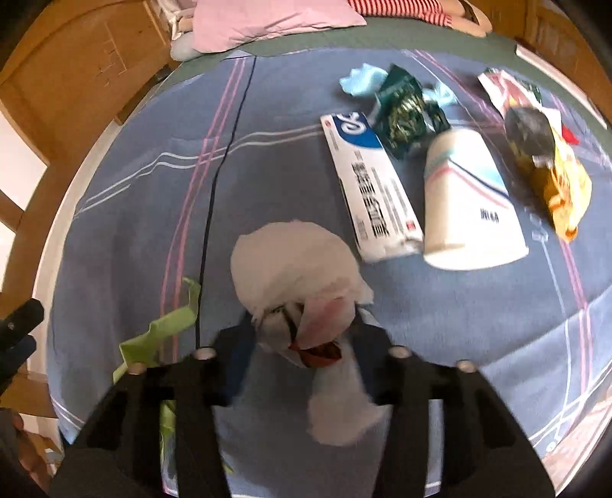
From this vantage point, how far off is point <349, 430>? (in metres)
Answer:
Depth: 0.103 m.
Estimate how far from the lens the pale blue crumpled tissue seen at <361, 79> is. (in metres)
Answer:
0.171 m.
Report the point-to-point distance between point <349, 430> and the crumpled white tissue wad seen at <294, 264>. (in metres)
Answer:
Around 0.101 m, point to point.
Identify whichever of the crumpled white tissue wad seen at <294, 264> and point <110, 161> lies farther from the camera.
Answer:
Point <110, 161> is the more distant one.
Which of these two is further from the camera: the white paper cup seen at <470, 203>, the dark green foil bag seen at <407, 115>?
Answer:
I think the dark green foil bag.
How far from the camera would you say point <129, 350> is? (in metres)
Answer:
The depth is 0.107 m.
